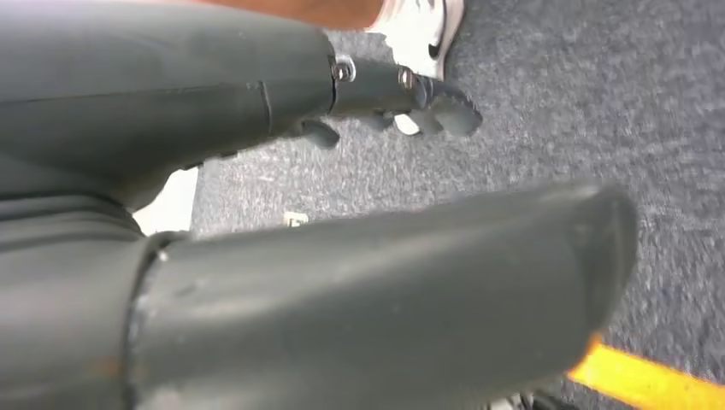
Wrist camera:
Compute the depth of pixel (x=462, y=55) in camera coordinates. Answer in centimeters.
43.4
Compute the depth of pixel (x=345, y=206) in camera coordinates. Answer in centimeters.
55.2
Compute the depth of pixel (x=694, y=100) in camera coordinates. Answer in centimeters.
29.9
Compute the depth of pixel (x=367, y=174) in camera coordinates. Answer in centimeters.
52.7
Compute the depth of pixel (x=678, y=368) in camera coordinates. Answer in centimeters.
30.3
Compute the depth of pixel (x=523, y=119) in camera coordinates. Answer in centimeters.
38.8
